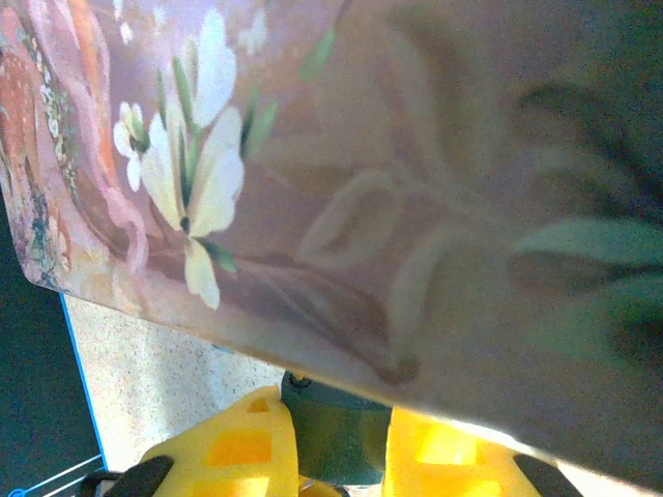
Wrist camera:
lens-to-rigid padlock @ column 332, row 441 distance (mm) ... 65
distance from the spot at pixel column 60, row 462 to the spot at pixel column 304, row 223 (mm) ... 674
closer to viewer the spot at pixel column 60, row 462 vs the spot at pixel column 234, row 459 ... spot at pixel column 234, row 459
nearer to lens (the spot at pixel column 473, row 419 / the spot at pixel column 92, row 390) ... spot at pixel column 473, row 419
